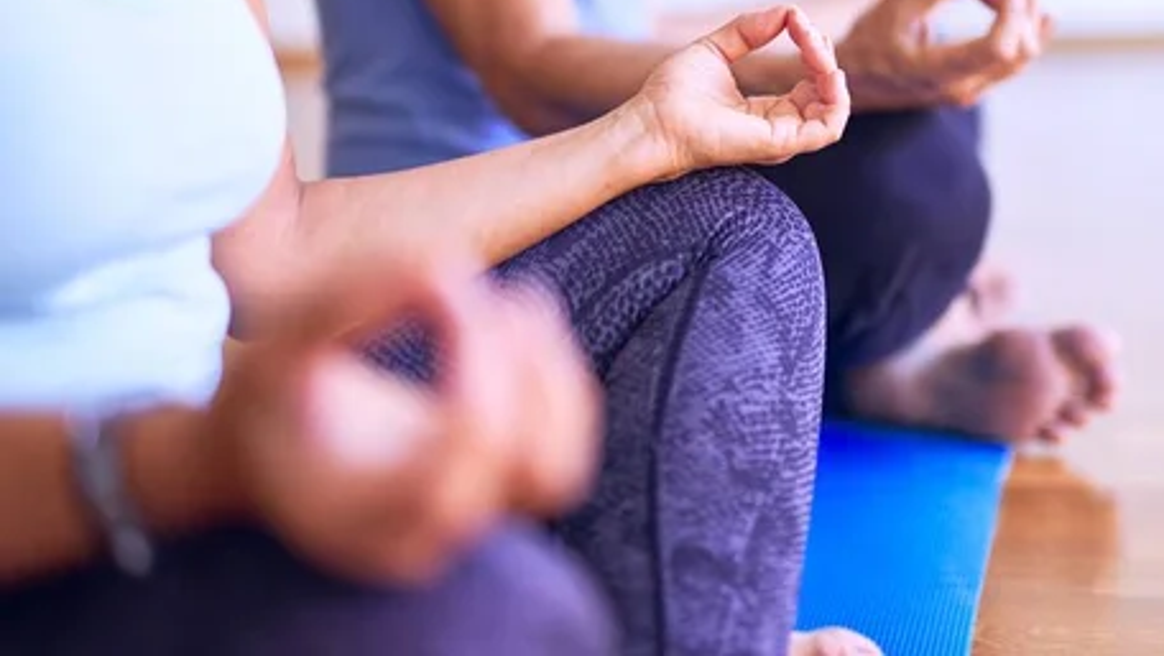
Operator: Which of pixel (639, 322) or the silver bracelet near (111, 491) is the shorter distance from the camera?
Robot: The silver bracelet near (111, 491).
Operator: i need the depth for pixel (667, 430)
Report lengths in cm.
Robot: ~125.0 cm.
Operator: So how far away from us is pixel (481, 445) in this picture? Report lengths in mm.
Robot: ~986 mm.
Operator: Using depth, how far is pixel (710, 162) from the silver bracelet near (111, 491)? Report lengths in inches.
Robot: ~17.3 in.
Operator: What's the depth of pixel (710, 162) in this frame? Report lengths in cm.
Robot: ~141.6 cm.
